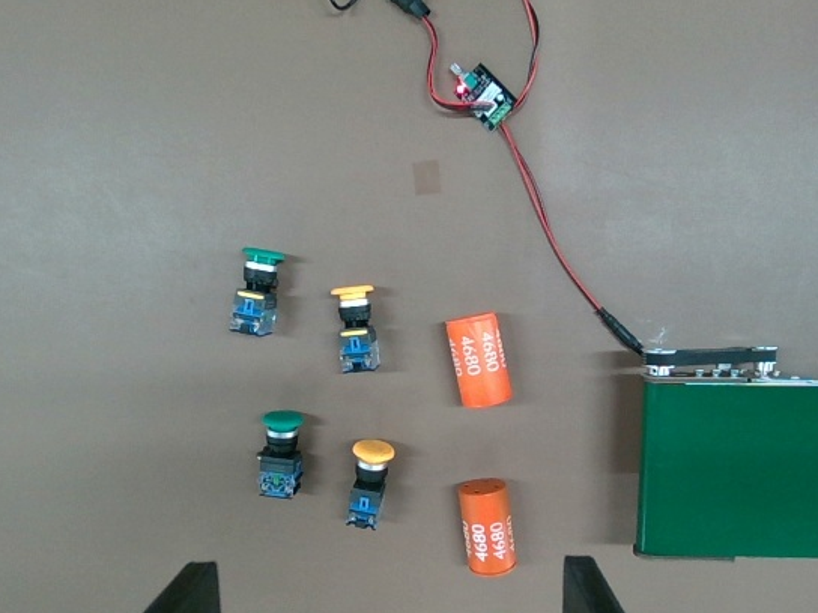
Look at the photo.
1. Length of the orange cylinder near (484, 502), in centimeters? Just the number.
8.5
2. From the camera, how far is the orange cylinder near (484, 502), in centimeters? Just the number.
52.4
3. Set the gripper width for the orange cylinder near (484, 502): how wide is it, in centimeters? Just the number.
4.5
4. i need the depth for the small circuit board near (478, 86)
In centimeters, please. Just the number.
51.2
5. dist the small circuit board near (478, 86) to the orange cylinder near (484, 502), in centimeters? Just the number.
37.0
